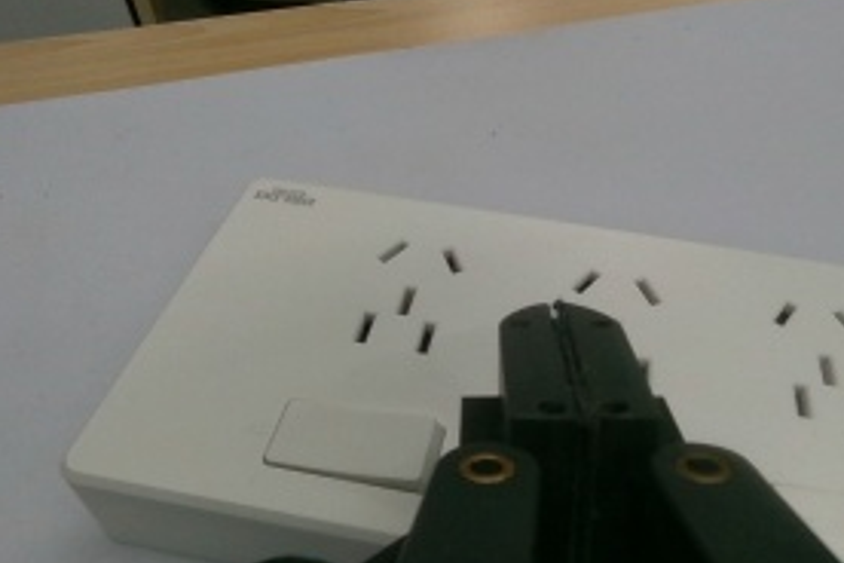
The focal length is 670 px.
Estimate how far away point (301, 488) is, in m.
0.112
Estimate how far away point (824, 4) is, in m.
0.317
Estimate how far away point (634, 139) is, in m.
0.231
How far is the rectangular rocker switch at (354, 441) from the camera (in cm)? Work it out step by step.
Actual span ≈ 1.3 cm
Endpoints: (348, 477), (361, 408)
Span in pixels = √((361 - 348)² + (477 - 408)²) = 70 px
Distance = focal length · actual span / span in pixels = 670 · 1.3 / 70 = 12.4 cm
